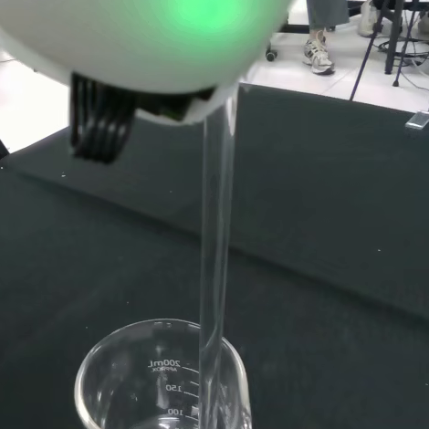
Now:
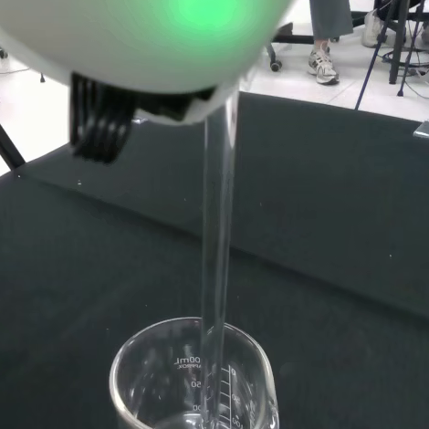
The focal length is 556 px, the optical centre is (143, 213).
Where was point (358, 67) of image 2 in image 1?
[353, 56]
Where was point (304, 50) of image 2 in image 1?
[299, 40]
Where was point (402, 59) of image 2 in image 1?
[398, 49]
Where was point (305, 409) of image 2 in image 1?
[287, 410]
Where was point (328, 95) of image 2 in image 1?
[323, 85]
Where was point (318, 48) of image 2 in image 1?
[313, 38]
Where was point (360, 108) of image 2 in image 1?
[354, 98]
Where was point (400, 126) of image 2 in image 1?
[393, 118]
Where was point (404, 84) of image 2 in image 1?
[400, 74]
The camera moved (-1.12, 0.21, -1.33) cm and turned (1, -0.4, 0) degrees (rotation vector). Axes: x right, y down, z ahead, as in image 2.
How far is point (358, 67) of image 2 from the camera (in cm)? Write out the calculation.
In image 1: (353, 56)
Lens distortion: small
With the camera's turn undone = (353, 56) rotated by (-1, 0.4, 0) degrees = (356, 66)
Shift in x = 356 - 358 = -2 px, too small to triangulate
Estimated depth ~ 304.7 cm
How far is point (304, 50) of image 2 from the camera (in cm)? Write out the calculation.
In image 1: (299, 40)
Lens distortion: small
With the camera's turn undone = (299, 40) rotated by (-1, 0.4, 0) degrees = (302, 50)
Shift in x = 302 - 304 = -2 px, too small to triangulate
Estimated depth ~ 336.3 cm
